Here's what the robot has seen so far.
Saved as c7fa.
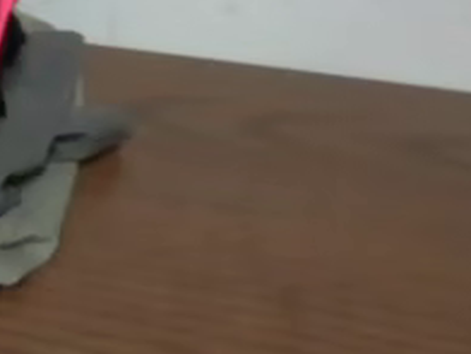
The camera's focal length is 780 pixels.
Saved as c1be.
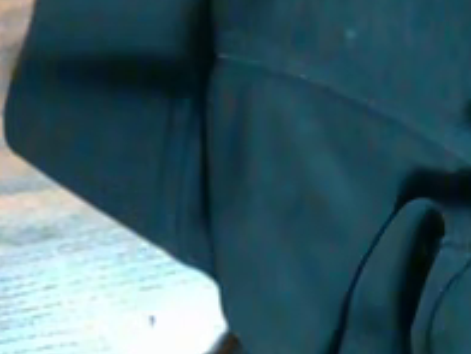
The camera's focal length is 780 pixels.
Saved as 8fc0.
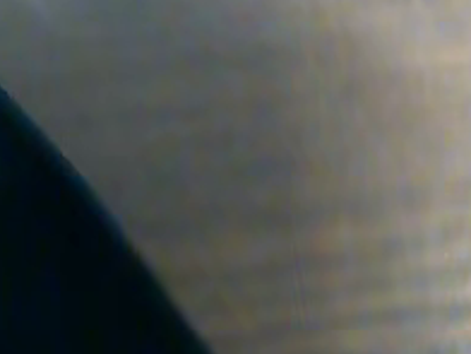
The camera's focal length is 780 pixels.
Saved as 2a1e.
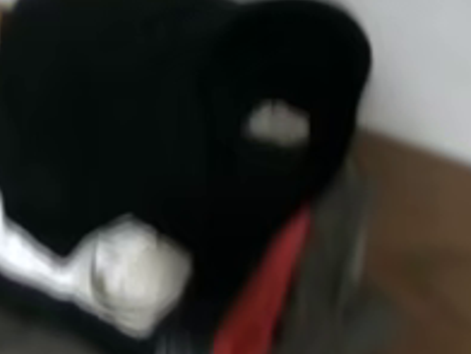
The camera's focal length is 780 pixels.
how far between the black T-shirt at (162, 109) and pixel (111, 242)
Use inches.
3.2 in or so.
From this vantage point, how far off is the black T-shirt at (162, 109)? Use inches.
Roughly 17.3 in from the viewpoint.
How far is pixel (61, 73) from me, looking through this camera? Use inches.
Approximately 17.3 in.
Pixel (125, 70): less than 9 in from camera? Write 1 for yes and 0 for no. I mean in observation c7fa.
0
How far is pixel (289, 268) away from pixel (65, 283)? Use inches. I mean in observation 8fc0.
Estimated: 1.5 in.
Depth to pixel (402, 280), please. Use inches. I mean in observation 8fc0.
It's roughly 5.3 in from the lens.
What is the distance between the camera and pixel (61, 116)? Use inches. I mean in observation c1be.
Roughly 10.4 in.
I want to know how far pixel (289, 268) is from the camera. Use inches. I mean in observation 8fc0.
5.2 in or so.
